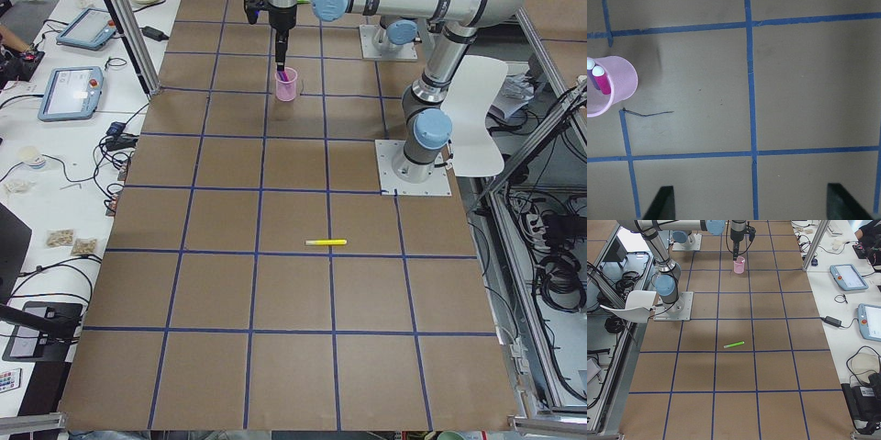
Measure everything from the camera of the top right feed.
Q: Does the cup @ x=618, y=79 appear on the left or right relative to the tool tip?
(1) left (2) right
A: (1)
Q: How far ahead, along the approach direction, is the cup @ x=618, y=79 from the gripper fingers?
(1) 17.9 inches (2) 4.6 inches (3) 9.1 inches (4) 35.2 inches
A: (3)
